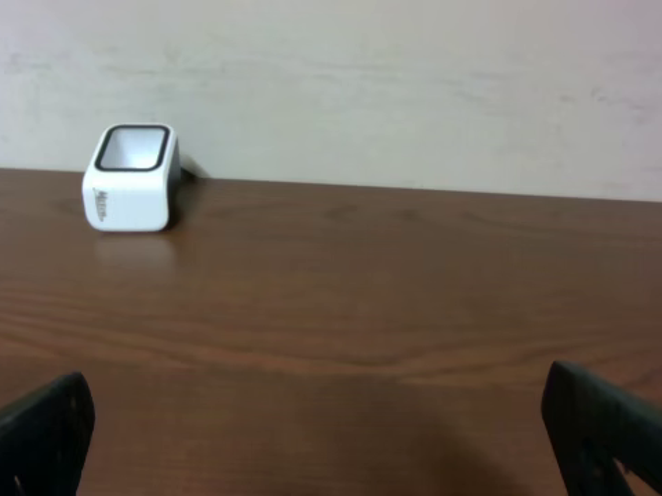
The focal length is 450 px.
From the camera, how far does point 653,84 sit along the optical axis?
0.526 m

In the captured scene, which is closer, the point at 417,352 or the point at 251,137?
the point at 417,352

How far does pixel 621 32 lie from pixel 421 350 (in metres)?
0.429

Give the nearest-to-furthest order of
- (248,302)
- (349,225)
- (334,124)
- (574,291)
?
1. (248,302)
2. (574,291)
3. (349,225)
4. (334,124)

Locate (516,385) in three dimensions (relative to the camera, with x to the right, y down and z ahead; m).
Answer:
(0.129, 0.096, 0.318)

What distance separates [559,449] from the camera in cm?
9.2

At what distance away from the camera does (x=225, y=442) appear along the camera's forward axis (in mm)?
265

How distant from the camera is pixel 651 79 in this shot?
52.3 cm

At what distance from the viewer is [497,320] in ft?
1.239

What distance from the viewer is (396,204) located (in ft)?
1.820

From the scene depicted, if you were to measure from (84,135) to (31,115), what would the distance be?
0.239ft

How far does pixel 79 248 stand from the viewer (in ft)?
1.429

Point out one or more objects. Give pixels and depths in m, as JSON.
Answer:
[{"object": "scanner", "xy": [131, 179], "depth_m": 0.442}, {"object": "pale wall", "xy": [425, 83], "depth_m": 0.531}]

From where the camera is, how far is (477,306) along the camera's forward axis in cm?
39.3

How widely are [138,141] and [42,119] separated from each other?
0.637 feet

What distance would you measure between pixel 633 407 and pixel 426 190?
21.18 inches

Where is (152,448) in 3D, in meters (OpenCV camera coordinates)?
(-0.105, 0.118, 0.258)

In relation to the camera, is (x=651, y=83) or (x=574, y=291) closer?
(x=574, y=291)
